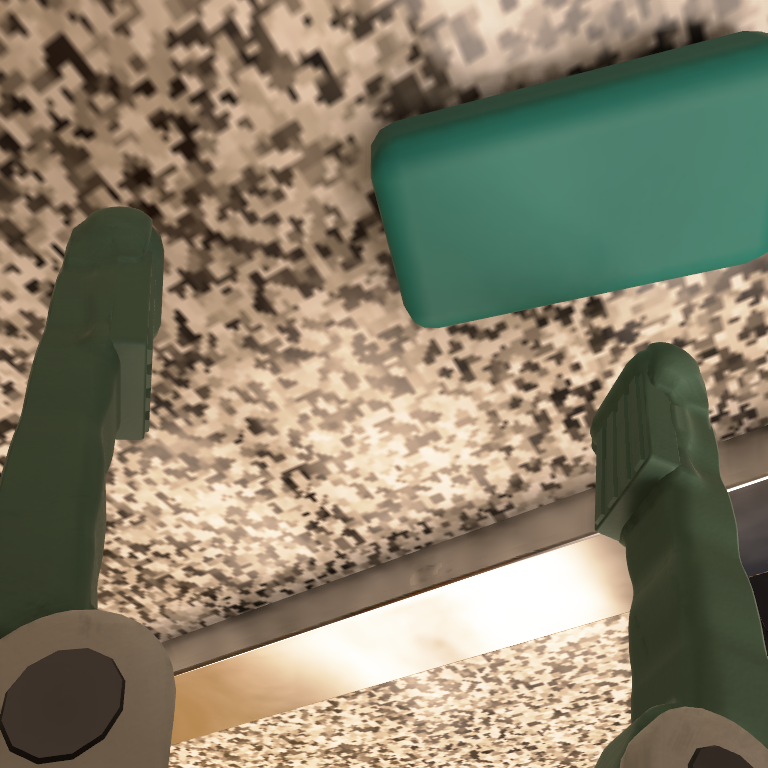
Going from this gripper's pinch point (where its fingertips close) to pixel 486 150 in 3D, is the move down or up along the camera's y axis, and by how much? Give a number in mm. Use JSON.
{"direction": "up", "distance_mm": 39}

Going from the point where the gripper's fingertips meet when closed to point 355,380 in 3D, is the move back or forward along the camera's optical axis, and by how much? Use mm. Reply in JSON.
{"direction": "forward", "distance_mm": 67}

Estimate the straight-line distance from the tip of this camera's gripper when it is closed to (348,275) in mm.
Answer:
49

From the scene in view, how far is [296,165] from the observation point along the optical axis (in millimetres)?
158

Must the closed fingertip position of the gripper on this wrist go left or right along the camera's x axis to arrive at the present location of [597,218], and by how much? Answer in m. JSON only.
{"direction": "right", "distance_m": 0.047}

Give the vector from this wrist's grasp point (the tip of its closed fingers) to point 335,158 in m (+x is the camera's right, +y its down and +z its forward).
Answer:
(-0.016, -0.047, 0.022)

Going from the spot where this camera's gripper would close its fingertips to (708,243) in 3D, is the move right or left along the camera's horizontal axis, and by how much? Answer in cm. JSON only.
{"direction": "right", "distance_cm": 7.5}

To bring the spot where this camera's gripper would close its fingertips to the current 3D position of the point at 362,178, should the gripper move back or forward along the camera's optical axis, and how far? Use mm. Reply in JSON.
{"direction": "forward", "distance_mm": 25}

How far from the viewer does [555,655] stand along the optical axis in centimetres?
31.6

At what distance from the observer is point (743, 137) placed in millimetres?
130

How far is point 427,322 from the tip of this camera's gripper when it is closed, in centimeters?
2.6

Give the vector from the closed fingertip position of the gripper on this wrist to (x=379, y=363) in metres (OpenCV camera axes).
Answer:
(-0.005, 0.005, 0.062)

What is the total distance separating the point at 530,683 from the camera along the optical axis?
0.33 meters

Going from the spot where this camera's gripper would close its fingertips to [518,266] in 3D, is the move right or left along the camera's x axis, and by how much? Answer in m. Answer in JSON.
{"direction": "right", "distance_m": 0.030}

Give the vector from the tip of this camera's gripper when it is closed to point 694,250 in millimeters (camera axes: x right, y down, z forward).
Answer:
(72, -21, 11)

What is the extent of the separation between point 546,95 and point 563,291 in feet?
0.15

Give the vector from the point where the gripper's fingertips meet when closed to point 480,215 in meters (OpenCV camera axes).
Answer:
(0.019, -0.028, 0.005)

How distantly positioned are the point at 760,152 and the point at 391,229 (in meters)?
0.08

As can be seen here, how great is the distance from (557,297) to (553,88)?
4.9 centimetres

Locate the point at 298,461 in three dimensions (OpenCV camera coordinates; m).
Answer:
(-0.032, 0.029, 0.225)
